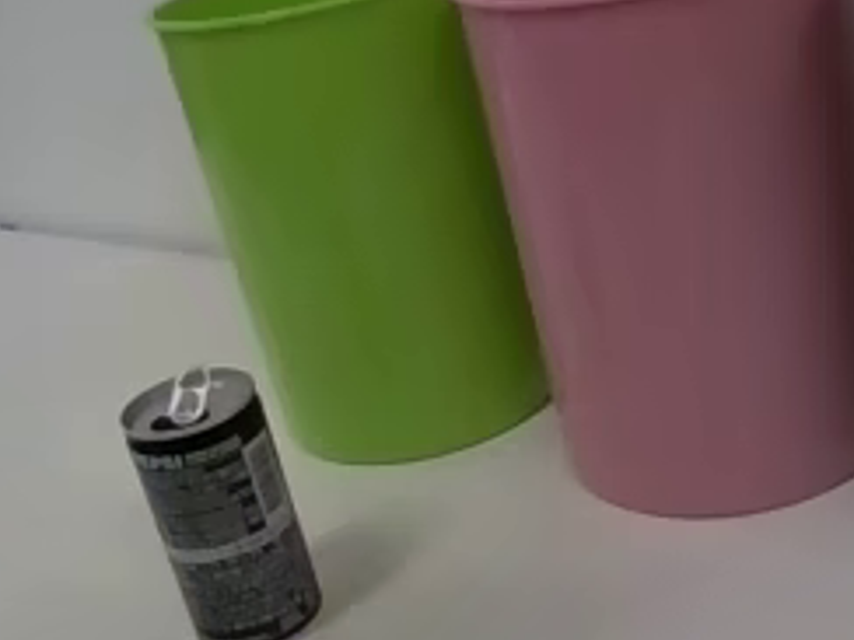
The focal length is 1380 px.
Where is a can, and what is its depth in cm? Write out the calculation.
Location: (208, 470)
Edges: (159, 531), (286, 489)
Apparent size = sqrt((286 - 159)**2 + (531 - 489)**2) = 134 px
Real size ~ 4.9 cm
Distance = focal length * real size / apparent size = 1380 * 4.9 / 134 = 50.5 cm
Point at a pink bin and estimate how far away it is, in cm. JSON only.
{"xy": [687, 166], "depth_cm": 50.4}
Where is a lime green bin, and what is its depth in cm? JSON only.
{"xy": [344, 141], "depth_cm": 59.5}
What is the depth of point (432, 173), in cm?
61.2
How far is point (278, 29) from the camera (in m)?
0.569
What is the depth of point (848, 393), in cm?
56.5
